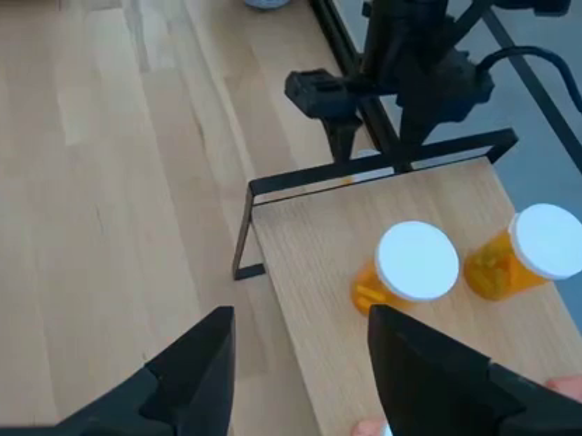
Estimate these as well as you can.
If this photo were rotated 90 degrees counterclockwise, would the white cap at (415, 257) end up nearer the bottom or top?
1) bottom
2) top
2)
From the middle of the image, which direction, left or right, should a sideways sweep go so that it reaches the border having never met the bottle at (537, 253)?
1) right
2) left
2)
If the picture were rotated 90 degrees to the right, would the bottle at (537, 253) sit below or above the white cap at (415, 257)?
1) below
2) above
1)
